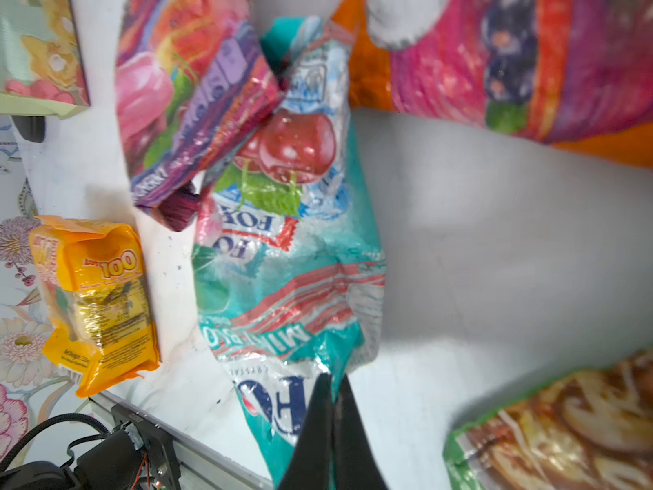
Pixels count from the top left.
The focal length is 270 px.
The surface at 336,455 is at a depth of 2.6in.
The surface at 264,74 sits 3.3in from the camera.
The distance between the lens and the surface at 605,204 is 3.0in.
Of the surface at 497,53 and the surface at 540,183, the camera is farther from the surface at 540,183.
